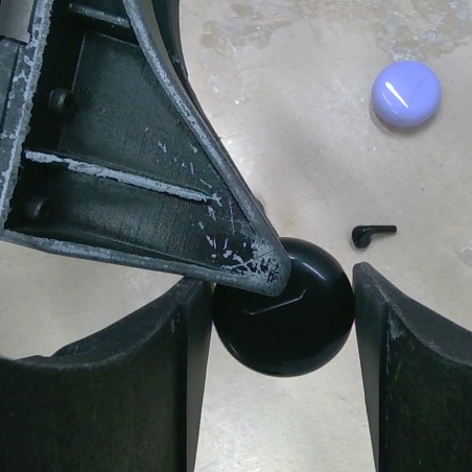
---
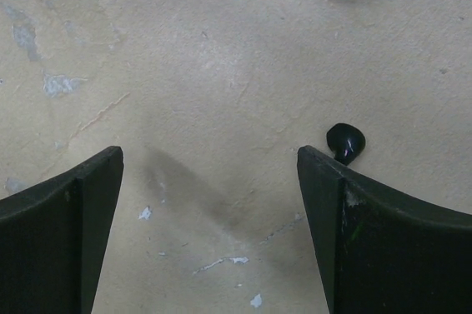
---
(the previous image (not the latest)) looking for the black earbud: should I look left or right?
right
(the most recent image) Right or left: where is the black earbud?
right
